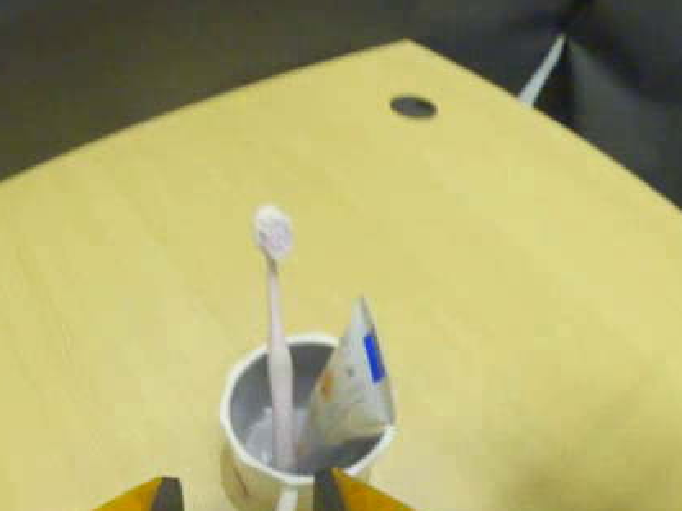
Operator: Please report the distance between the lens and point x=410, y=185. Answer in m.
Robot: 0.51
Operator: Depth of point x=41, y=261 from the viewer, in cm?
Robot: 42
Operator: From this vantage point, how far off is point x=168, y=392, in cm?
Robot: 35
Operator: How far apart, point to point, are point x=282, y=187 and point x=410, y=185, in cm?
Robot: 13
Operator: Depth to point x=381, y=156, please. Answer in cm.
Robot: 54
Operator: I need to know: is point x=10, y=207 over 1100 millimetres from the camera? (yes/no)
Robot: No.
